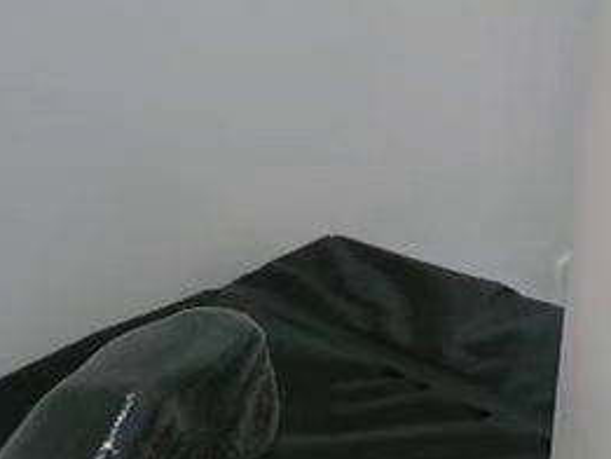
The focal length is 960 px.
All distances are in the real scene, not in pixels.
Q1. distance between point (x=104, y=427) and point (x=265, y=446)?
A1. 29 mm.

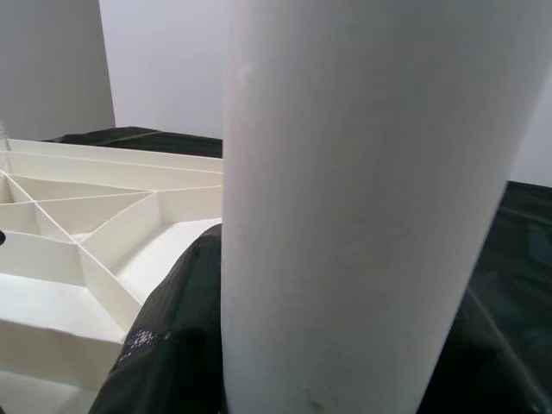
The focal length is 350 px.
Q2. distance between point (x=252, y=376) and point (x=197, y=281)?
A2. 19 mm.

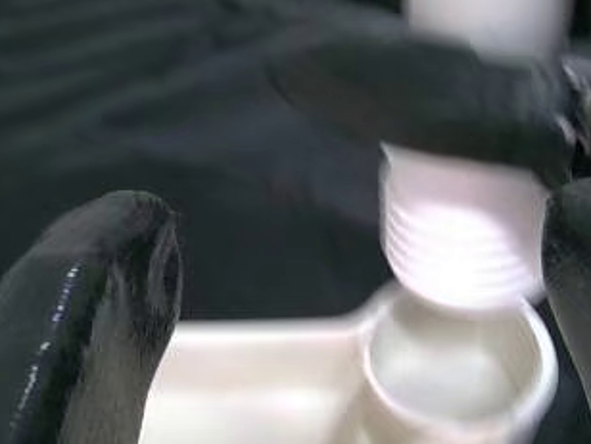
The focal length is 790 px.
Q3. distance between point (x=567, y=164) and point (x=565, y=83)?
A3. 17 mm.

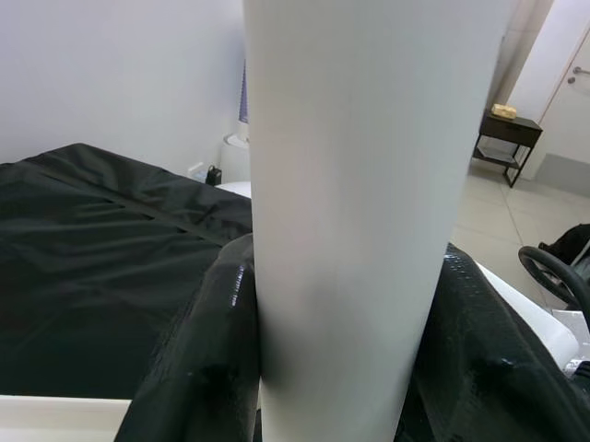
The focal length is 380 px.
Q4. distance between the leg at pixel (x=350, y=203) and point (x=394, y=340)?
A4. 27 mm.

